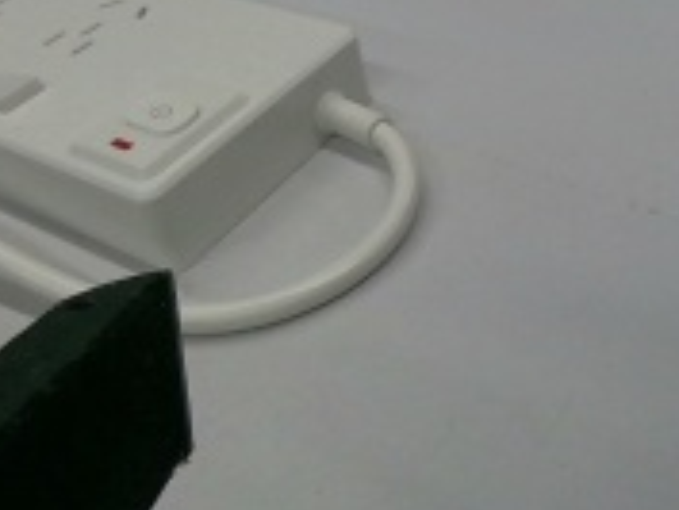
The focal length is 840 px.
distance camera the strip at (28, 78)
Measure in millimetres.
245 millimetres

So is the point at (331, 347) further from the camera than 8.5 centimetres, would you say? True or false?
true

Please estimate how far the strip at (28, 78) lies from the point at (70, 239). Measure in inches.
2 inches

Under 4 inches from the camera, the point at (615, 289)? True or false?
false

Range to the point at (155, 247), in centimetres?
21 centimetres

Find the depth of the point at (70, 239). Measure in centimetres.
23 centimetres

